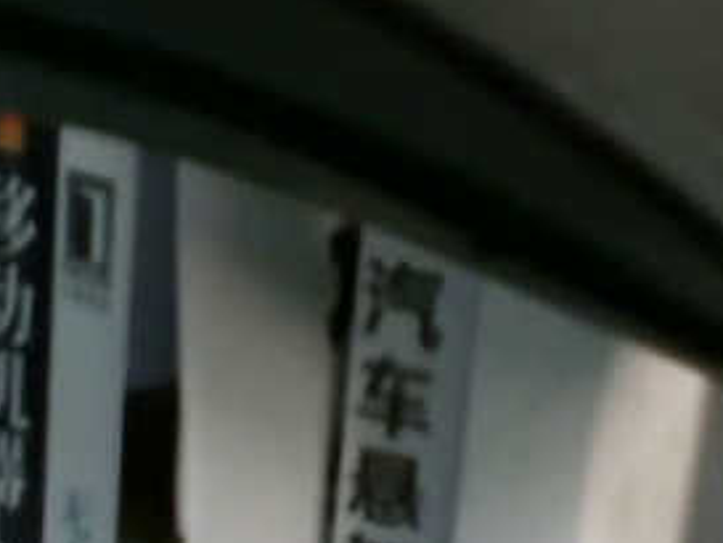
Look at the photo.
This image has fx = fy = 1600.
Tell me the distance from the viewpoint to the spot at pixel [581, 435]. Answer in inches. Somewhere near 4.8 in.
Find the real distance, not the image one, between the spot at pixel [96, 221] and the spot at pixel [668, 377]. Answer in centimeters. My estimate is 6.6 cm.
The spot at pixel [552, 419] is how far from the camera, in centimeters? The spot at pixel [552, 419] sits about 12.3 cm away.
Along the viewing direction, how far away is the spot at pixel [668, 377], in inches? Looks like 4.8 in.
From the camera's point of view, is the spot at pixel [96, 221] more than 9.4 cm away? yes
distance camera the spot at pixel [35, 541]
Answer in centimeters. It's 17.7 cm away.
